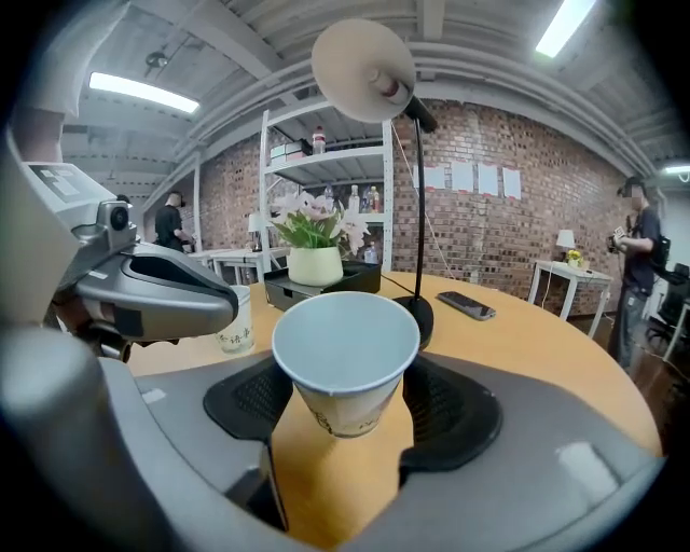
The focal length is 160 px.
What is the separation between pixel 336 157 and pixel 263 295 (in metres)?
0.936

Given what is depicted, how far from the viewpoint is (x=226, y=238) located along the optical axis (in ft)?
7.086

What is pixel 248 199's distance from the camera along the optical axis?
1896 mm

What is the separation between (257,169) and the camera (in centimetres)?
175.8

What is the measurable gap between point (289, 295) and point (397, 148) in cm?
168.5

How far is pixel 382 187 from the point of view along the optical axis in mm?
1434

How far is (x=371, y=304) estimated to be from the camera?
3.92 inches

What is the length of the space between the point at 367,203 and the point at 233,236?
2.093 meters

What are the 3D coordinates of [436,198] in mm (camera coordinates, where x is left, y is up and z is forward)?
(-819, 682, 1329)

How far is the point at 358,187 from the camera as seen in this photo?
149.6cm

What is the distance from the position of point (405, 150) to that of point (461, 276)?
1.342 metres

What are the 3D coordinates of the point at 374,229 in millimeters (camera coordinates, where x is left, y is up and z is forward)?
(-262, 422, 1548)

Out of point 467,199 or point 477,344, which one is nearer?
point 477,344

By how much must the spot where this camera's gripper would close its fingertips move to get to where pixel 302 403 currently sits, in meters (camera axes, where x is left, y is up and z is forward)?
(0.042, -0.090, 0.038)

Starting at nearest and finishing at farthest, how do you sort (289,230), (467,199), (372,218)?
1. (289,230)
2. (372,218)
3. (467,199)

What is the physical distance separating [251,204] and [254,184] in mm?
261

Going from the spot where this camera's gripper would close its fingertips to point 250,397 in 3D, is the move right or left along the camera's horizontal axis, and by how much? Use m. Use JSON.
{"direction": "left", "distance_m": 0.035}

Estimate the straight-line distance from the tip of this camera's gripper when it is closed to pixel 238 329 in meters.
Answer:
0.162

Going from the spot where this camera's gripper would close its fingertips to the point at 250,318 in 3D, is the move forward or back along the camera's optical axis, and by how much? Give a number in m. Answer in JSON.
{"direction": "forward", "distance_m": 0.106}

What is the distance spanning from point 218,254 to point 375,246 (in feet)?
5.655

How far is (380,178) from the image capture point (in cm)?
138.3

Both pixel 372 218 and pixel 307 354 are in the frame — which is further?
pixel 372 218

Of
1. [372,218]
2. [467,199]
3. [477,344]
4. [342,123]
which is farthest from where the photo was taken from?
[467,199]

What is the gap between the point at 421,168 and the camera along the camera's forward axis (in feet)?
0.912

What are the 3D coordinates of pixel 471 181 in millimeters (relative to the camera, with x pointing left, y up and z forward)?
(-1158, 848, 1187)

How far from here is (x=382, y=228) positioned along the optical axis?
5.025 ft
